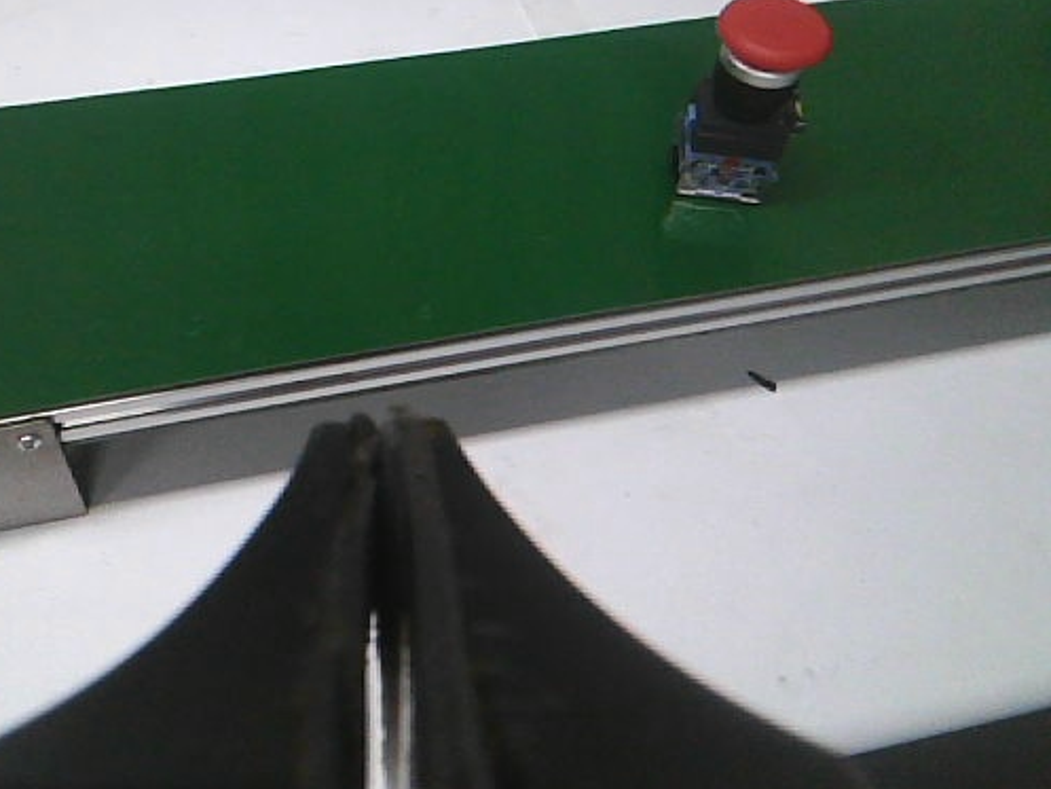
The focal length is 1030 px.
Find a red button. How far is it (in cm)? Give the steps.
Position in the image: (772, 32)
Edge pixels: (720, 32), (832, 32)
Apparent size = 832 - 720 = 112 px
Actual size: about 3.6 cm
Depth = focal length * actual size / apparent size = 1030 * 3.6 / 112 = 33.1 cm
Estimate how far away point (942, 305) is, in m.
0.461
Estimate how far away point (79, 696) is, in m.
0.067
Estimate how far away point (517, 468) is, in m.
0.407
